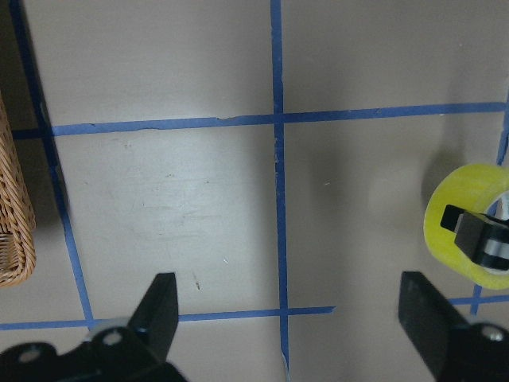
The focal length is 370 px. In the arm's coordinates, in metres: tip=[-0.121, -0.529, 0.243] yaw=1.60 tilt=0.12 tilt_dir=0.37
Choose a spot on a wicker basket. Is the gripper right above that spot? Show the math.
Wicker basket: at (17, 211)
Where the gripper would land: (267, 153)
Error right in the picture ≈ -0.227 m
Error up in the picture ≈ -0.030 m
Picture right, in the arm's axes = (cos(yaw), sin(yaw)) = (cos(1.60), sin(1.60)) = (-0.029, 1.000)
Picture up, in the arm's axes = (-sin(yaw), cos(yaw)) = (-1.000, -0.029)
Move = error right × picture right + error up × picture up = -0.227 × (-0.029, 1.000) + (-0.030) × (-1.000, -0.029) = (0.037, -0.226) m
Goal = tip + move = (-0.121, -0.529) + (0.037, -0.226) = (-0.084, -0.755) m
Length of the move = √(0.037² + (-0.226)²) = 0.229 m
Lined up (within 0.02 m)? 0.229 ≥ 0.02, so no
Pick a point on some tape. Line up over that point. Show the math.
Tape: at (474, 186)
Where the gripper would land: (267, 153)
Error right in the picture ≈ 0.184 m
Error up in the picture ≈ -0.020 m
Picture right, in the arm's axes = (cos(yaw), sin(yaw)) = (cos(1.60), sin(1.60)) = (-0.029, 1.000)
Picture up, in the arm's axes = (-sin(yaw), cos(yaw)) = (-1.000, -0.029)
Move = error right × picture right + error up × picture up = 0.184 × (-0.029, 1.000) + (-0.020) × (-1.000, -0.029) = (0.015, 0.185) m
Goal = tip + move = (-0.121, -0.529) + (0.015, 0.185) = (-0.106, -0.344) m
Length of the move = √(0.015² + 0.185²) = 0.186 m
Lined up before the move (within 0.02 m)? 0.186 ≥ 0.02, so no
